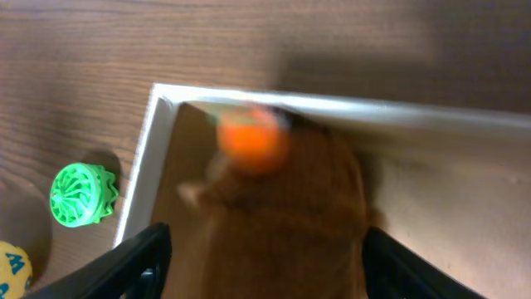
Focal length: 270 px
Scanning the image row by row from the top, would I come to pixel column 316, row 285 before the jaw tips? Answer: no
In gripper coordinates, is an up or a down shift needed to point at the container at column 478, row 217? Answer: down
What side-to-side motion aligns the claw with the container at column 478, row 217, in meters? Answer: 0.116 right
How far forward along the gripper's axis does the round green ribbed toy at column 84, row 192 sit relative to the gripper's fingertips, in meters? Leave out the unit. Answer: 0.104
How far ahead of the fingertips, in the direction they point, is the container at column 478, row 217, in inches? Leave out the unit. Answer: 1.7
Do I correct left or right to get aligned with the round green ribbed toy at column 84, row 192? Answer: left
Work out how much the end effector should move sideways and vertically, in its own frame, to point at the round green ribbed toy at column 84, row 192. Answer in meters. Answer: 0.141 left / 0.048 down
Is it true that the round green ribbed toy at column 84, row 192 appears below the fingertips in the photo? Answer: no
